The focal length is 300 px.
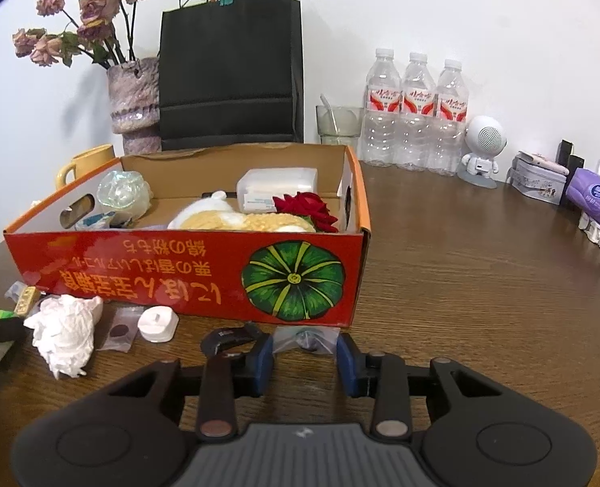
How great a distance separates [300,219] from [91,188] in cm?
29.7

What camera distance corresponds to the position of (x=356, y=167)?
9.89 inches

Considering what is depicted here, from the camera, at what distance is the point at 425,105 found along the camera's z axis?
45.0 cm

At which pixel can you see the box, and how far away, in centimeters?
(183,270), 17.2 centimeters

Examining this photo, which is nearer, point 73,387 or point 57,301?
point 73,387

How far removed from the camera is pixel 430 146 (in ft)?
1.631

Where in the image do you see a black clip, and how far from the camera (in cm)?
[230,337], 17.1 cm

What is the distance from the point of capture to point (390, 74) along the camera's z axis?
1.470 ft

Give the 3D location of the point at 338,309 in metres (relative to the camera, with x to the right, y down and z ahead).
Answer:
(0.023, 0.040, 0.176)

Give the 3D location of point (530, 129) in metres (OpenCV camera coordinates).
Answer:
(0.478, -0.254, 0.457)

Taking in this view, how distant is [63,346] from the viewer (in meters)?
0.137

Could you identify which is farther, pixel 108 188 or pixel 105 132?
pixel 105 132

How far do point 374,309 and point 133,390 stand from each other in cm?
16.9

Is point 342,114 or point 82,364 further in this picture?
point 342,114

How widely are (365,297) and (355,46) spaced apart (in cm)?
48.6

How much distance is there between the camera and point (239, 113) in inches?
18.10

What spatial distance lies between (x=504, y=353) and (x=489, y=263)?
12.0 centimetres

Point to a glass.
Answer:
(339, 125)

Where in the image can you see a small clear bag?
(306, 340)

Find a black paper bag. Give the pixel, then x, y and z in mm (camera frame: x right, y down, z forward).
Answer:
[230, 72], at (-115, -285, 429)

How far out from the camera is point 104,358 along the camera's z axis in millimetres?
160

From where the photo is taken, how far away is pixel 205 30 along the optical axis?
0.399 m
